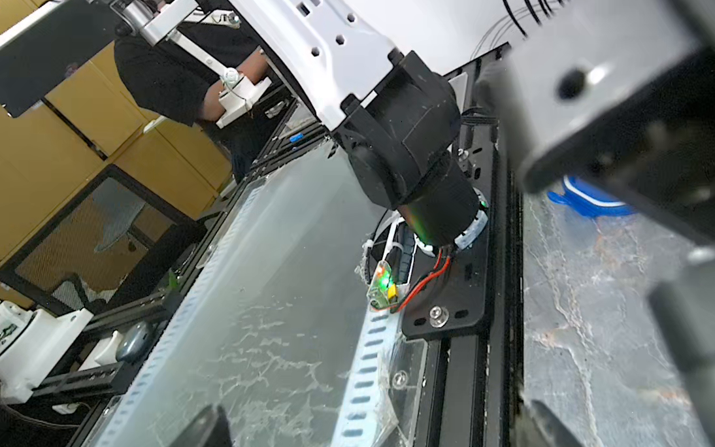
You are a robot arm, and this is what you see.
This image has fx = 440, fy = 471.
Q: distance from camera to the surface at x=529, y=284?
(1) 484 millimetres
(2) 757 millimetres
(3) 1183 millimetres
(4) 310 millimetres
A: 4
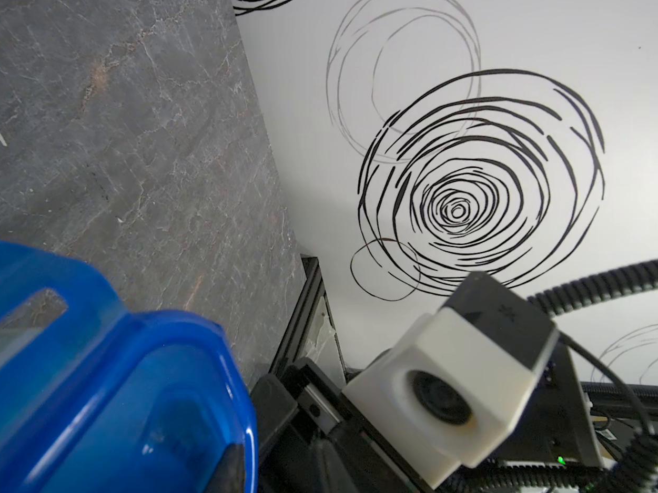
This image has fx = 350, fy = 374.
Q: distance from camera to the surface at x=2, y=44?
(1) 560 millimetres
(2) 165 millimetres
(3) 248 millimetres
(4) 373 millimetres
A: 2
